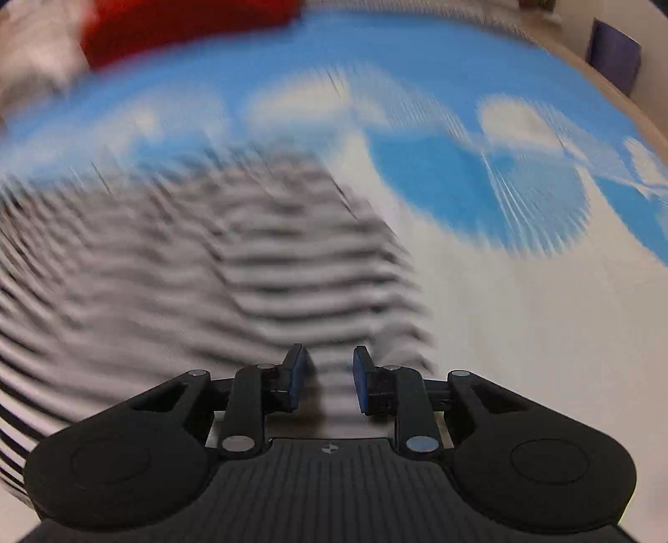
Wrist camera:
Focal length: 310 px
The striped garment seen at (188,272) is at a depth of 19 cm.
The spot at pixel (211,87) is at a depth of 42 cm.
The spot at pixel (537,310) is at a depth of 19 cm.
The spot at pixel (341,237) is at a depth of 20 cm.
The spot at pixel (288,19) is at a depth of 55 cm.
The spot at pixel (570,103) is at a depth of 39 cm.
